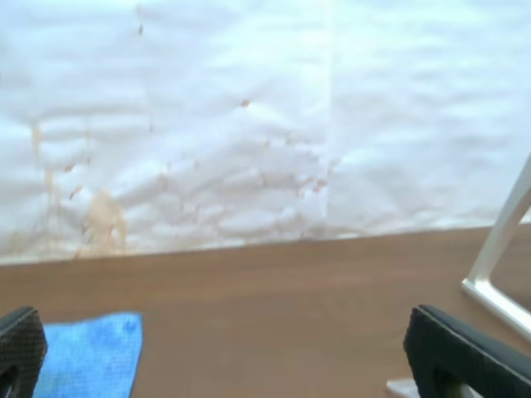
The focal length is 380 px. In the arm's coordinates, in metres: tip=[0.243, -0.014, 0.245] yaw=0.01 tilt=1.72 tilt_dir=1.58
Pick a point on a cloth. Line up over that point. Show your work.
Cloth: at (91, 361)
Where the gripper would land: below the image
Offset right in the image: about -0.158 m
Offset up in the image: about 0.243 m
Image right, in the arm's axes = (cos(yaw), sin(yaw)) = (cos(0.01), sin(0.01)) = (1.000, 0.010)
Image up, in the arm's axes = (-sin(yaw), cos(yaw)) = (-0.010, 1.000)
Move = offset right * image right + offset up * image up = -0.158 * (1.000, 0.010) + 0.243 * (-0.010, 1.000) = (-0.160, 0.241) m
Target = tip + move = (0.243, -0.014) + (-0.160, 0.241) = (0.083, 0.227) m
Distance to move = sqrt((-0.160)^2 + 0.241^2) = 0.289 m
Lined up already (within 0.02 m)? 0.289 >= 0.02, so no
